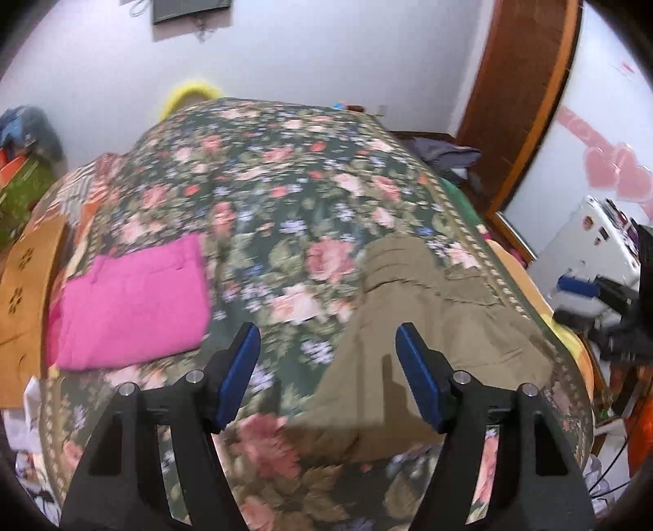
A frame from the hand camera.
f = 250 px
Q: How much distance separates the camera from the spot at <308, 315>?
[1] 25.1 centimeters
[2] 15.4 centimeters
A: 1
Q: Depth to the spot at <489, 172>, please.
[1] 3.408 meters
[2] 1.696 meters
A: 2
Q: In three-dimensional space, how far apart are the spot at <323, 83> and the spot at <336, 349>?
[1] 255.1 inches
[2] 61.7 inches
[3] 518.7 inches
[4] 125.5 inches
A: 2
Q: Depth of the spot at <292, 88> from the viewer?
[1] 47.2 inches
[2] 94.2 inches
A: 1
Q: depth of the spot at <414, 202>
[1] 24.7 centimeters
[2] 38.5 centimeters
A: 2
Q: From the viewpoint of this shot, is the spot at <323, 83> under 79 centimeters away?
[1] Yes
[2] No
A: 2
